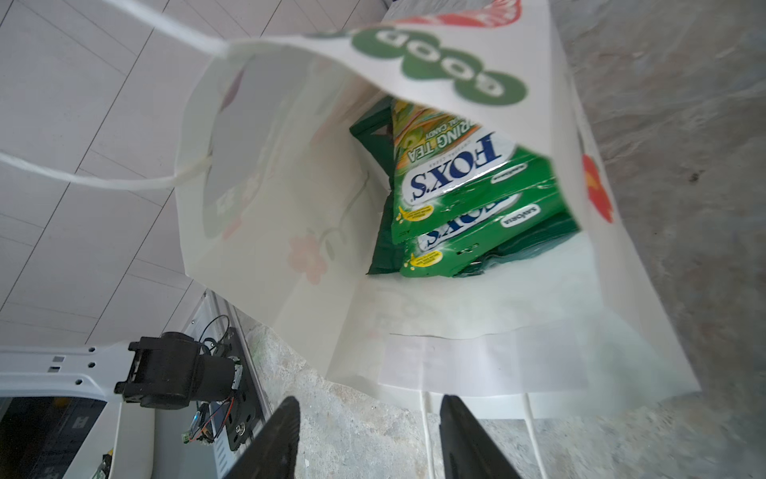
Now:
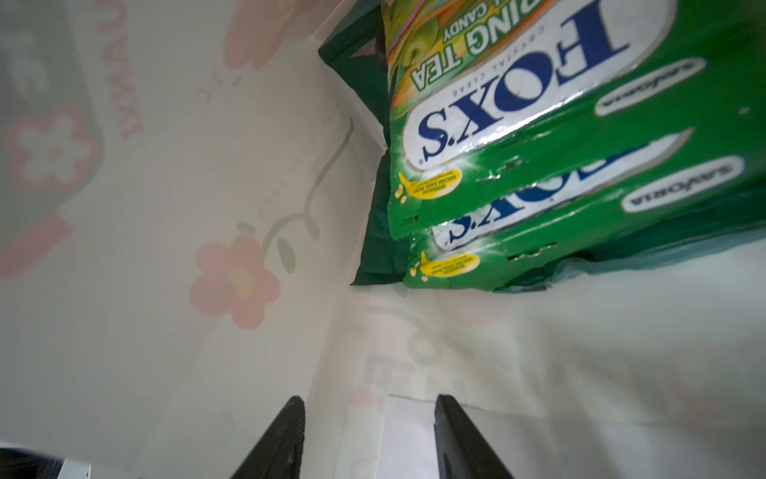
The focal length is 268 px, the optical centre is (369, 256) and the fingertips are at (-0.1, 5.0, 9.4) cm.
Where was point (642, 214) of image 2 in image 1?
[510, 229]
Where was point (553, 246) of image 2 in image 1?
[477, 246]
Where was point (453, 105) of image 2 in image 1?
[429, 172]
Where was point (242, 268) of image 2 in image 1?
[309, 252]
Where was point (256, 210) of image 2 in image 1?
[315, 222]
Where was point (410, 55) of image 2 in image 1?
[407, 142]
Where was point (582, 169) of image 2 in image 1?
[486, 207]
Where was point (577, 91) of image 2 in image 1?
[483, 171]
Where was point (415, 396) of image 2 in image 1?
[405, 333]
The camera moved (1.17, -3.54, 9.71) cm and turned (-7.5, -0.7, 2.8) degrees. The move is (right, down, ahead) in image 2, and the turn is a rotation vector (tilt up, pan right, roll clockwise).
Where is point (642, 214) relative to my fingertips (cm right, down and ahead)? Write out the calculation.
Same point in image 1: (510, 229)
Lens distortion: small
Without the rotation = (510, 229) rotated by (7.5, 0.7, -2.8) degrees = (515, 185)
Disparity in x = 515 - 642 = -127 px
Pixels from centre = 515 - 369 = 146 px
Depth = (focal length * move right - pixels from centre * move ahead) / disparity = (268 * 1.17 - 146 * 9.71) / (-127) = (313.56 - 1417.66) / (-127) = -1104.1 / (-127) = 8.7 cm
Right of the camera = (x - centre x) * depth / focal length = (642 - 369) * 8.7 / 268 = 8.9 cm
Down from the camera = (y - centre y) * depth / focal length = (214 - 256) * 8.7 / 268 = -1.4 cm
Offset = (right, down, depth) - fingertips = (8.9, -1.4, 8.7) - (-0.1, 5.0, 9.4) = (9.0, -6.4, -0.7) cm
Between the fingers? no
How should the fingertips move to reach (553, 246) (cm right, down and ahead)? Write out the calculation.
Same point in image 1: (477, 246)
Lens distortion: small
Without the rotation = (477, 246) rotated by (7.5, 0.7, -2.8) degrees = (481, 205)
Disparity in x = 481 - 553 = -72 px
Pixels from centre = 481 - 369 = 112 px
Depth = (focal length * move right - pixels from centre * move ahead) / disparity = (268 * 1.17 - 112 * 9.71) / (-72) = (313.56 - 1087.52) / (-72) = -773.96 / (-72) = 10.7 cm
Right of the camera = (x - centre x) * depth / focal length = (553 - 369) * 10.7 / 268 = 7.3 cm
Down from the camera = (y - centre y) * depth / focal length = (246 - 256) * 10.7 / 268 = -0.4 cm
Offset = (right, down, depth) - fingertips = (7.3, -0.4, 10.7) - (-0.1, 5.0, 9.4) = (7.4, -5.4, 1.3) cm
Between the fingers? no
